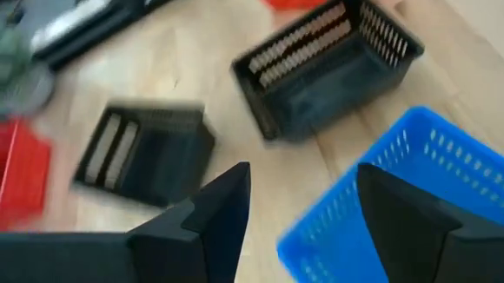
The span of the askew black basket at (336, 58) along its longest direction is 6.0 inches.
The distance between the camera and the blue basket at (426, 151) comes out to 9.2 inches.
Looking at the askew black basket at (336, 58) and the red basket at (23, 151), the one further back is the red basket.
